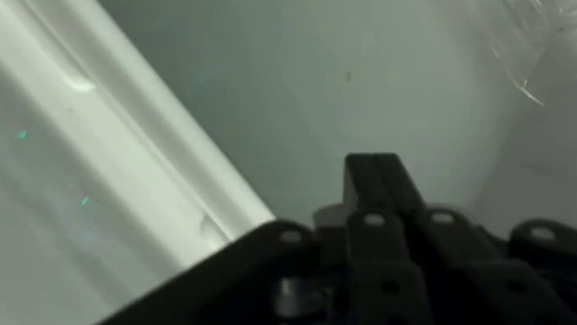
i need the depth for point (483, 235)
(in centimetres)
Answer: 12.8 cm.
Could you estimate how far point (191, 69) is from the camera (centimetres)?
Answer: 33.4 cm.
Next, the distance between point (191, 69) and point (299, 52). (in centimetres)
Answer: 7.2 cm.
From this vantage point, how far off is point (473, 123) (centimetres)?
Answer: 43.6 cm.
Point (36, 174) is how far from the camera (centimetres)?
Answer: 26.2 cm.
Where along the depth axis is point (473, 20), counting from the camera (centimetres)?
Answer: 44.5 cm.
How far is point (575, 69) from where the picture was taken (centimetres)?
Answer: 41.8 cm.
